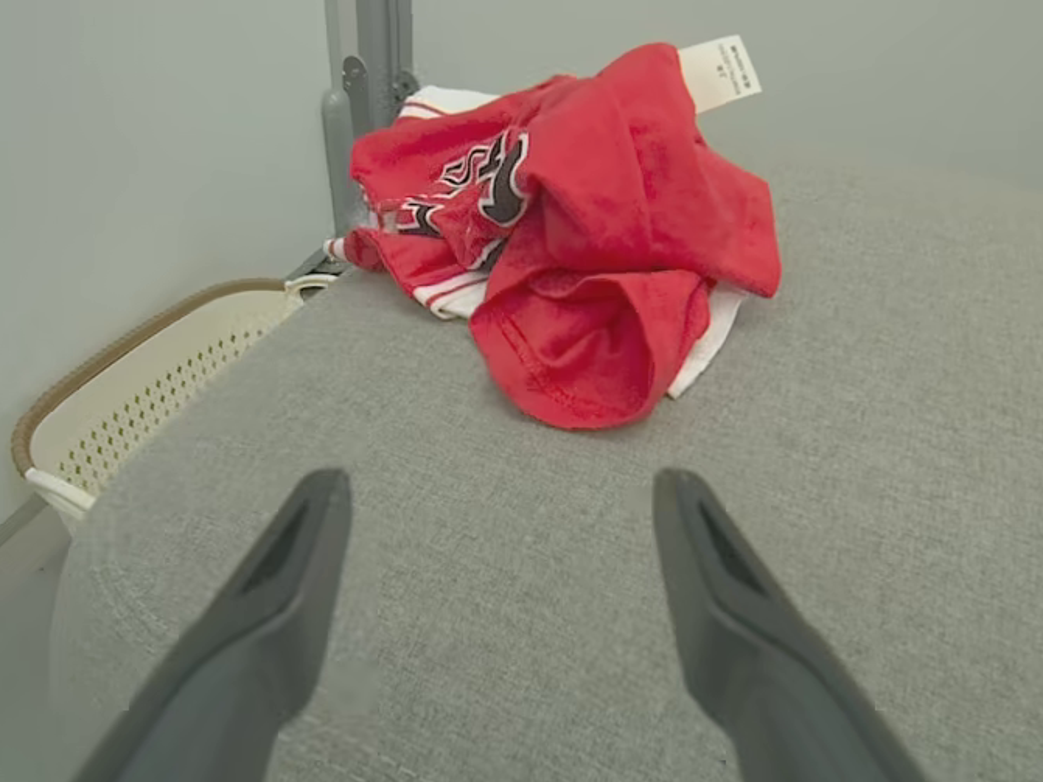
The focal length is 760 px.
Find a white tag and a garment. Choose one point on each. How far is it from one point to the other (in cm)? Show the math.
White tag: at (722, 80), depth ≈ 30.5 cm
Garment: at (563, 227), depth ≈ 28.4 cm
Difference in the image plane ≈ 9.4 cm
Depth difference = 30.5 - 28.4 = 2.1 cm
Distance = sqrt(difference in the image plane^2 + depth difference^2) = sqrt(9.4^2 + 2.1^2) = 9.6 cm
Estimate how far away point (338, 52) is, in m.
0.809
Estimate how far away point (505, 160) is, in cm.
28.9
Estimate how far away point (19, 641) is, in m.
0.585
